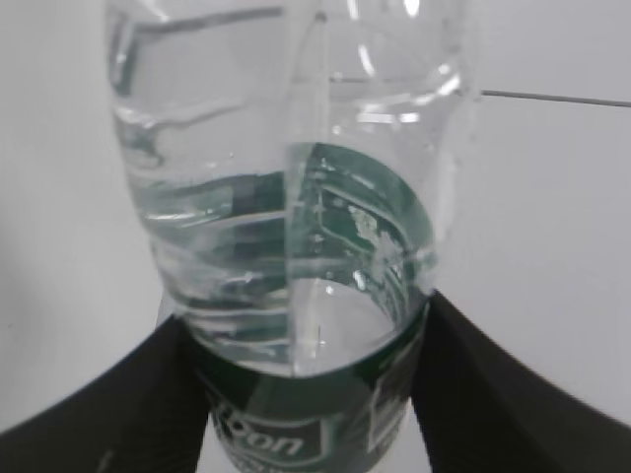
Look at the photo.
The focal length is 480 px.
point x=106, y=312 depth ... 29.2 centimetres
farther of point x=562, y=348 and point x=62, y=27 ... point x=562, y=348
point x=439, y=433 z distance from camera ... 9.6 centimetres
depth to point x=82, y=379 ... 26.6 centimetres
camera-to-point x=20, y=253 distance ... 20.8 centimetres
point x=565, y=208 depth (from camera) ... 32.2 centimetres
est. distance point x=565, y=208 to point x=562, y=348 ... 9.0 centimetres
